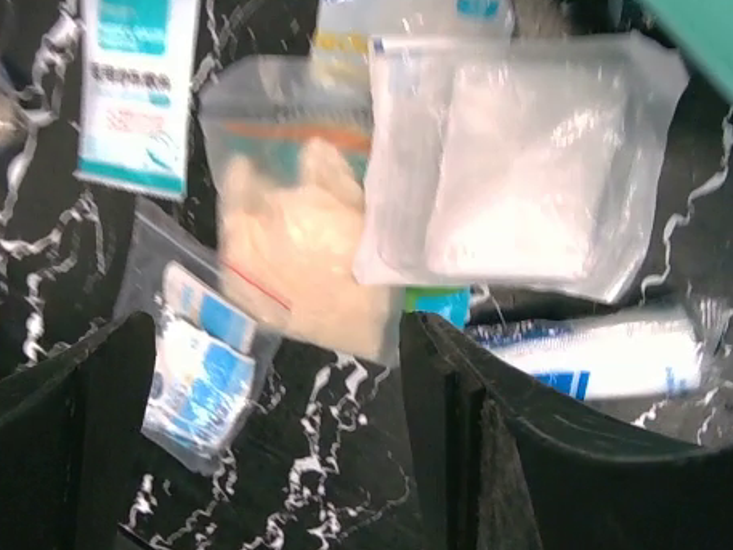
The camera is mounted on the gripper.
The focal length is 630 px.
From the viewpoint of this photo, pixel (x=546, y=541) is 7 cm away.
The depth of pixel (x=7, y=74) is 30 cm.
Pixel (x=281, y=366) lies at roughly 30 cm from the camera.
Pixel (x=586, y=388) has a depth from the camera of 23 cm.
Pixel (x=470, y=315) appears at a camera distance of 27 cm.
Between pixel (x=265, y=488) and pixel (x=284, y=226), the object deeper in the scene is pixel (x=265, y=488).
